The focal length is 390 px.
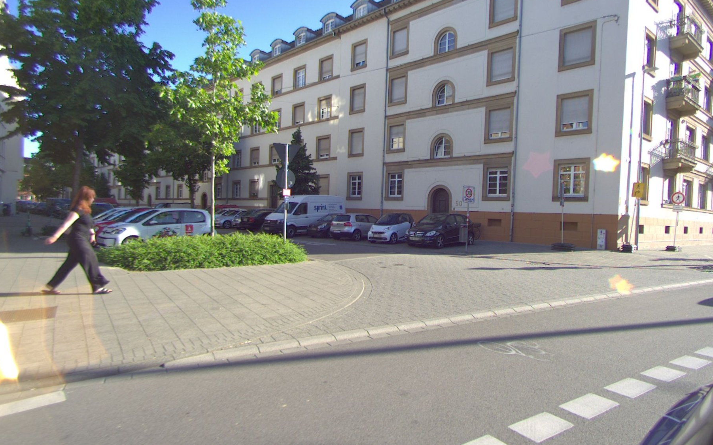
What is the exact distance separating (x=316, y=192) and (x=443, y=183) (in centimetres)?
895

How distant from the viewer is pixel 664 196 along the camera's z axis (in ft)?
69.2

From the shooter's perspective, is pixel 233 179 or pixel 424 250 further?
pixel 233 179

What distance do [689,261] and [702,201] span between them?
16.3 metres

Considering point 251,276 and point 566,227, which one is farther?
point 566,227

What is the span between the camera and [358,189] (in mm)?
29639

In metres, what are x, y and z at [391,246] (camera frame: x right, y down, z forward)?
(1.55, 1.06, 17.54)

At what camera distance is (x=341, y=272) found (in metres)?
9.86

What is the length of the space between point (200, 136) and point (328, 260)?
5710 mm

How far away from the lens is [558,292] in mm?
8095

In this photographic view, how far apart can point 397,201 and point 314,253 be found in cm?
1378

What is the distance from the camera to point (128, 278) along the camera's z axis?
312 inches

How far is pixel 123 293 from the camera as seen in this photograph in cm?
666

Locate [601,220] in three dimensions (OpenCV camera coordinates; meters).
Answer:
(11.46, -0.09, 18.29)

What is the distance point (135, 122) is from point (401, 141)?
18058 mm

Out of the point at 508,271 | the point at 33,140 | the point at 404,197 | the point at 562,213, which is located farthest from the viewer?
the point at 404,197

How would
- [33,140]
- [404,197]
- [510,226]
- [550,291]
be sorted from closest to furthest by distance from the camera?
[550,291]
[33,140]
[510,226]
[404,197]

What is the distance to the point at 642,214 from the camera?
62.8ft

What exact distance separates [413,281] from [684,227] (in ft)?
76.8

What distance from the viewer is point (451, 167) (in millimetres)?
23784

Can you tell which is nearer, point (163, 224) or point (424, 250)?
point (163, 224)

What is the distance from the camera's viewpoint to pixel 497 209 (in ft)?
71.5

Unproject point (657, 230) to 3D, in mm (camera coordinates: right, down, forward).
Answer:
(15934, 374, 20649)
